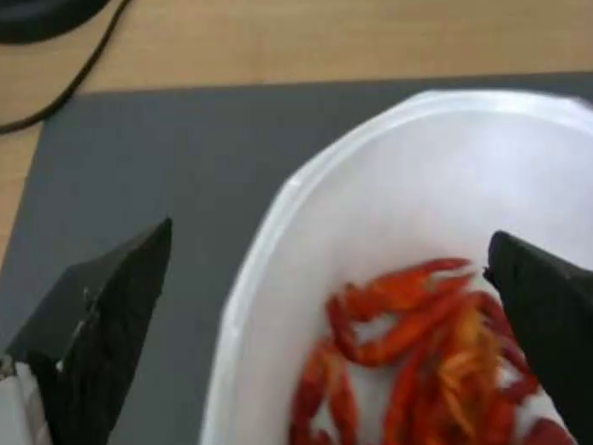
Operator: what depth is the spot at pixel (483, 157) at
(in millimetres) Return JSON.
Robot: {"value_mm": 201}
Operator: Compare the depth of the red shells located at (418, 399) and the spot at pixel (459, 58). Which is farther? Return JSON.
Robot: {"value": "spot at pixel (459, 58)"}
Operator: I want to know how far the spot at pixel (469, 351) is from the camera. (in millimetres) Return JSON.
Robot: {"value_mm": 206}
